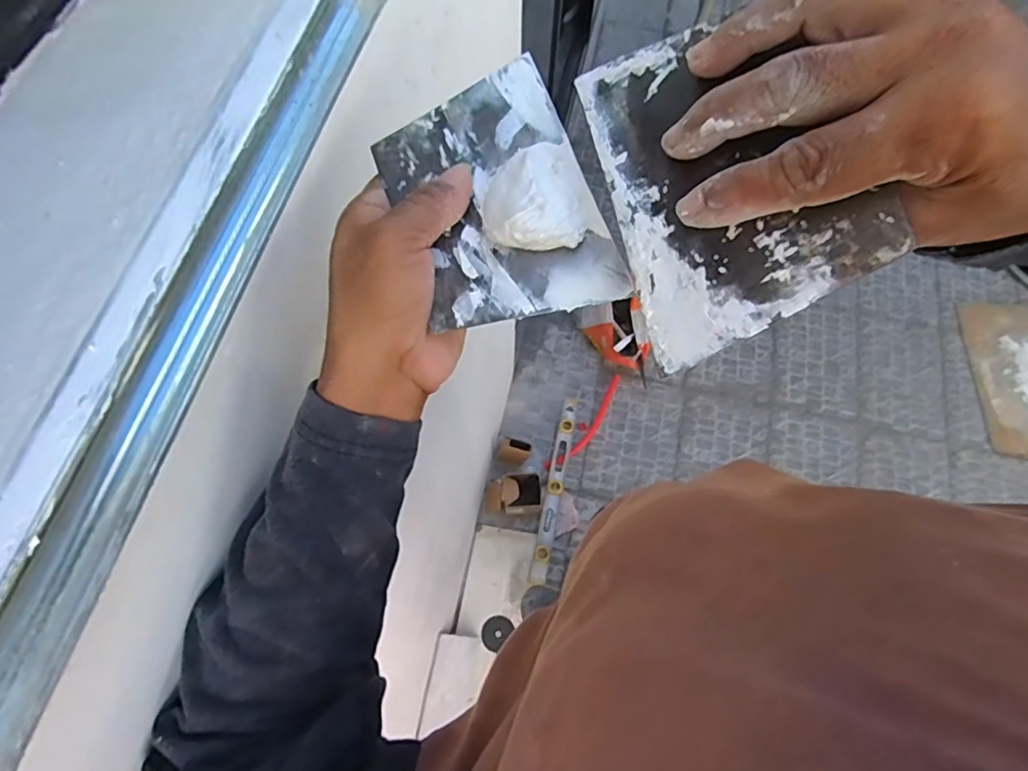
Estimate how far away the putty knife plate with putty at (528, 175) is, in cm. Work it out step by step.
Opposite edges: (515, 58), (624, 299)
True size ≈ 13.1 cm
Size in pixels = sqrt((624 - 515)^2 + (299 - 58)^2) = 265 px
Focal length ≈ 560 px
Distance = focal length * true size / size in pixels = 560 * 13.1 / 265 = 27.7 cm
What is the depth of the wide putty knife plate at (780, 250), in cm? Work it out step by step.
Opposite edges: (674, 35), (796, 313)
True size ≈ 11.9 cm
Size in pixels = sqrt((796 - 674)^2 + (313 - 35)^2) = 304 px
Distance = focal length * true size / size in pixels = 560 * 11.9 / 304 = 21.9 cm
